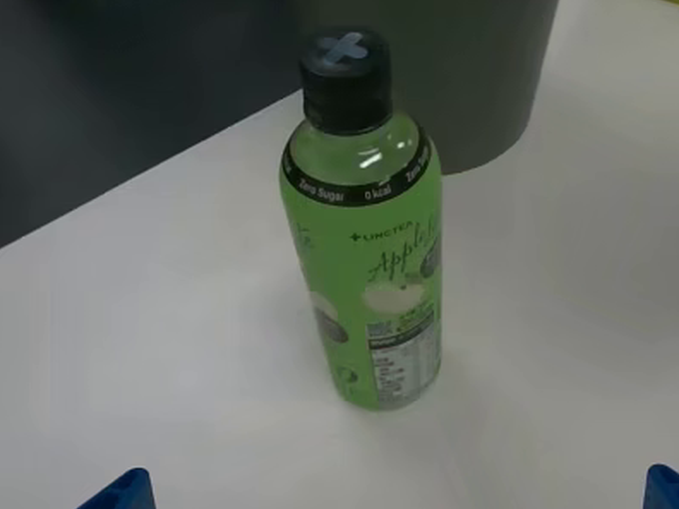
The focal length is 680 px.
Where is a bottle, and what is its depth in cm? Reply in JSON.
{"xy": [362, 201], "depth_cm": 23.8}
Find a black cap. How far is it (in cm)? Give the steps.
Position in the image: (342, 79)
Opposite edges: (343, 27), (347, 133)
Apparent size = √((347 − 343)² + (133 − 27)²) = 106 px
Actual size ≈ 3.5 cm
Distance from the camera = focal length × actual size / apparent size = 680 × 3.5 / 106 = 22.5 cm
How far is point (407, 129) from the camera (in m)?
0.244
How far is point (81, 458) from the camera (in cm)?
36.3
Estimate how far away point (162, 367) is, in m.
0.394
